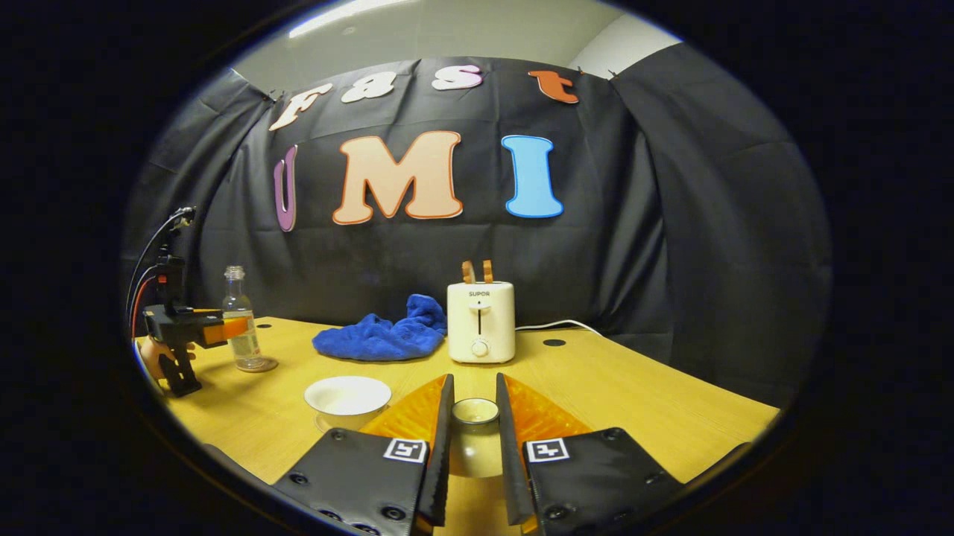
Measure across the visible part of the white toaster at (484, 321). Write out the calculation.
Real span ≈ 12.7 cm
Edges: (448, 323), (514, 321)
Span in the image = √((514 - 448)² + (323 - 321)²) = 66 px
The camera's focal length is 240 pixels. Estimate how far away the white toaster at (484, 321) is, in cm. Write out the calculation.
Depth = focal length × real span / span in the image = 240 × 12.7 / 66 = 46.2 cm
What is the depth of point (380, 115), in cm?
60.1
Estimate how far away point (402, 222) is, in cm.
63.6
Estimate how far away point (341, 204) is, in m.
0.609
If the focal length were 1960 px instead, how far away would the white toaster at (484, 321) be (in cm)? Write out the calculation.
Depth = focal length × real span / span in the image = 1960 × 12.7 / 66 = 377.2 cm
